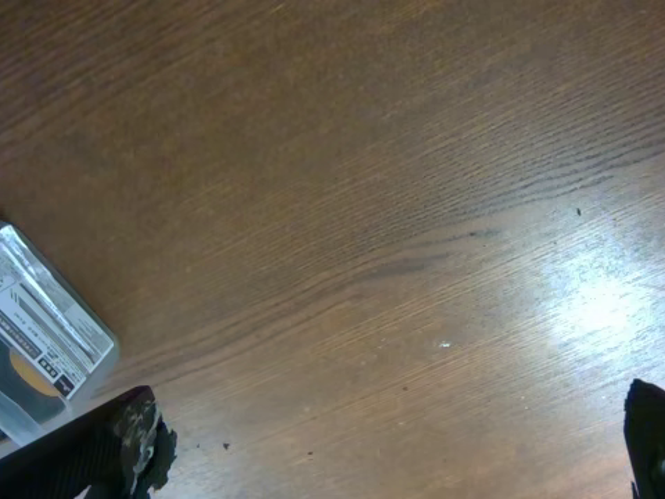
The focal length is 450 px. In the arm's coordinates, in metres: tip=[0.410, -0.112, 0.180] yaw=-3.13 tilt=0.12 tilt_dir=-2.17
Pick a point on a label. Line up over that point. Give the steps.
Label: at (39, 319)
Spot straight below the gripper: (356, 204)
Error right in the image ≈ -0.171 m
Error up in the image ≈ -0.051 m
Image right, in the arm's axes = (cos(yaw), sin(yaw)) = (cos(-3.13), sin(-3.13)) = (-1.000, -0.012)
Image up, in the arm's axes = (-sin(yaw), cos(yaw)) = (0.012, -1.000)
Move = error right × image right + error up × image up = -0.171 × (-1.000, -0.012) + (-0.051) × (0.012, -1.000) = (0.170, 0.053) m
New position = tip + move = (0.410, -0.112) + (0.170, 0.053) = (0.580, -0.059) m
Length of the move = √(0.170² + 0.053²) = 0.178 m
Lined up before moving (within 0.02 m)? 0.178 ≥ 0.02, so no
